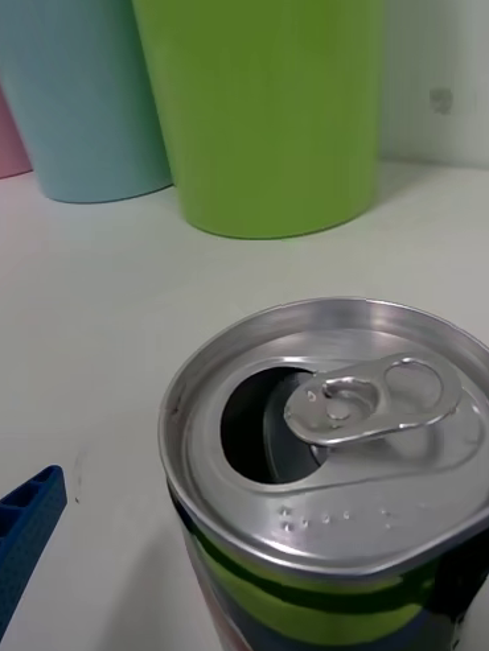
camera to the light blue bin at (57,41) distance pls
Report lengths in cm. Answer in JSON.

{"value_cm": 35.6}

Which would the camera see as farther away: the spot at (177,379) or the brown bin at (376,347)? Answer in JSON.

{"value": null}

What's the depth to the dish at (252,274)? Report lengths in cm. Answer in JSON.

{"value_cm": null}

